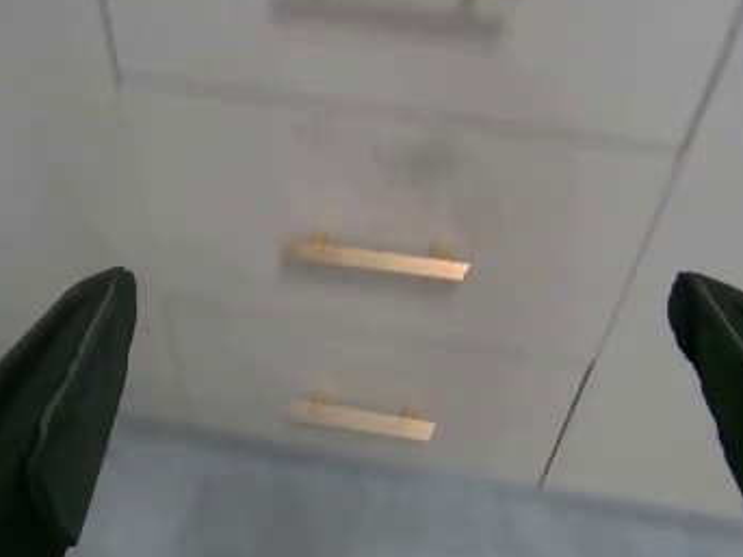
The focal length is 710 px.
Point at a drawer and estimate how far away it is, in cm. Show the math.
Location: (579, 53)
Edges: (115, 32), (724, 32)
Span in the image = 724 - 115 = 609 px
Physical span ≈ 38.1 cm
Distance = focal length · physical span / span in the image = 710 · 38.1 / 609 = 44.4 cm
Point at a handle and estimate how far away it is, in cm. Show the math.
Location: (313, 410)
Edges: (292, 403), (434, 426)
Span in the image = √((434 - 292)² + (426 - 403)²) = 144 px
Physical span ≈ 15.1 cm
Distance = focal length · physical span / span in the image = 710 · 15.1 / 144 = 74.5 cm
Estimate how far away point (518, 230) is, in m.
0.544
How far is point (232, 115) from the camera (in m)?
0.512
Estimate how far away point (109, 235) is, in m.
0.612
